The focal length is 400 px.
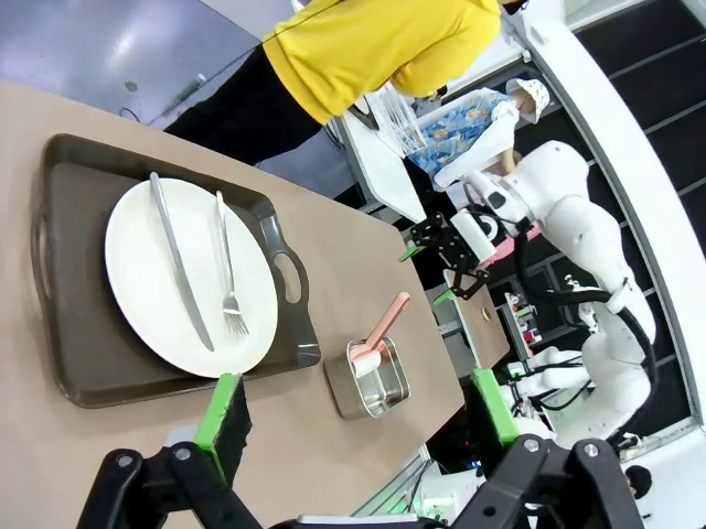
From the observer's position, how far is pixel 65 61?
125.1 cm

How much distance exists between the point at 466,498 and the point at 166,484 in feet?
3.377

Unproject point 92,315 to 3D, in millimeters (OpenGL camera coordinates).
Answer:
(-250, -43, -328)

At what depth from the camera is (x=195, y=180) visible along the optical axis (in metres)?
0.514

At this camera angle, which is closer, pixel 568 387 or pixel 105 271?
pixel 105 271

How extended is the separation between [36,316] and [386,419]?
608 mm

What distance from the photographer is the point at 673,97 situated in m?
2.624

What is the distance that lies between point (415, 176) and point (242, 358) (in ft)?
6.308

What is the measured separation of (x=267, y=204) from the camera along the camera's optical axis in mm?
636

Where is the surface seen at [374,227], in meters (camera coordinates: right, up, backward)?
(0.063, 0.119, -1.099)

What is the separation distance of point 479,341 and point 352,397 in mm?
1759

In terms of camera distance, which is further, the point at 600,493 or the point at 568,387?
the point at 568,387

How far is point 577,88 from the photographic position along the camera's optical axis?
3.101 m

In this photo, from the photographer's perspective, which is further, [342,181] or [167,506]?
[342,181]

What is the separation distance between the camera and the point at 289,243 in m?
0.699

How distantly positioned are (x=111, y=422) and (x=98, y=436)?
2.1 cm

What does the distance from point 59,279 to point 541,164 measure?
2.136ft

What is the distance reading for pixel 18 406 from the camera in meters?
0.230

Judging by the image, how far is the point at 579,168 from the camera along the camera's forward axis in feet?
1.832

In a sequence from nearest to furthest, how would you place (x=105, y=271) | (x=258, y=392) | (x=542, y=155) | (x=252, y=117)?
(x=105, y=271)
(x=258, y=392)
(x=542, y=155)
(x=252, y=117)

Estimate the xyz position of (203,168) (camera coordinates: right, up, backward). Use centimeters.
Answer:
(-22.7, 15.7, -57.2)

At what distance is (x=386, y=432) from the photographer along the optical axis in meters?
0.696

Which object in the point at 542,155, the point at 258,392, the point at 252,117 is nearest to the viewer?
the point at 258,392
